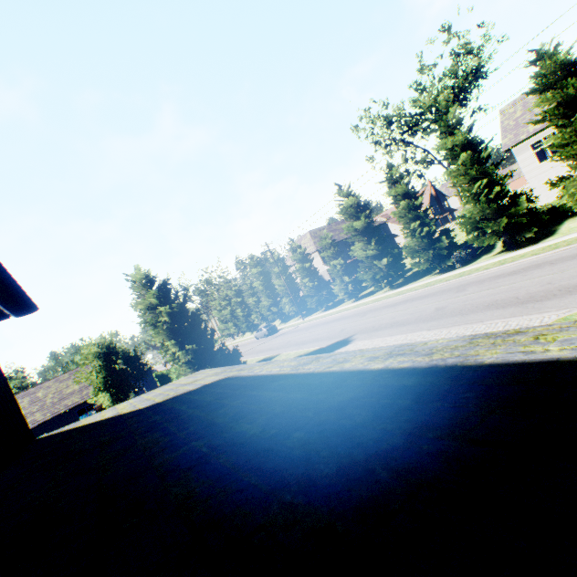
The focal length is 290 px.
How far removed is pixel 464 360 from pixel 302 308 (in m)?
41.7

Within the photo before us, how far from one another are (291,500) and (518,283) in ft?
55.1

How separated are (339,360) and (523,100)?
123ft

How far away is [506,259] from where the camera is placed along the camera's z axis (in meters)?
19.1

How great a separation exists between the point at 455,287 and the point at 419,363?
61.0ft

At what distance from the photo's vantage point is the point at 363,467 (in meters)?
1.41

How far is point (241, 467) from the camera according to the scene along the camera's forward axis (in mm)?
1815

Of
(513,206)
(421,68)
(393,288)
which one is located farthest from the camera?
(421,68)

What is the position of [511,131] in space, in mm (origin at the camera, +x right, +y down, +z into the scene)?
(21076, -14895, 27578)

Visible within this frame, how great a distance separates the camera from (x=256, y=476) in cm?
165

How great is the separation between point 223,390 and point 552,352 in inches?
181

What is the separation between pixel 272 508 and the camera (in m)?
1.30

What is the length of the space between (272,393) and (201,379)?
5820 millimetres

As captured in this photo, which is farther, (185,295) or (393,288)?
(393,288)

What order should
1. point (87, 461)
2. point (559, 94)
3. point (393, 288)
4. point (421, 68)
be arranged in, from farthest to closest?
1. point (421, 68)
2. point (393, 288)
3. point (559, 94)
4. point (87, 461)

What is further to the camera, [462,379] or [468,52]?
[468,52]

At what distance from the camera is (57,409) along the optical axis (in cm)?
3395

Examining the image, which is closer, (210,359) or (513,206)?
(210,359)

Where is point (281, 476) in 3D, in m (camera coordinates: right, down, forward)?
(-0.04, 1.00, 1.56)

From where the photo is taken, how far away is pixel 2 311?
655 cm

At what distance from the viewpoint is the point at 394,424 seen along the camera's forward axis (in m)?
1.77

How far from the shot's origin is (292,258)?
1537 inches

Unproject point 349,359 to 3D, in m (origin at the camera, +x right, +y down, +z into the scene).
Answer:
(0.94, 1.09, 4.54)
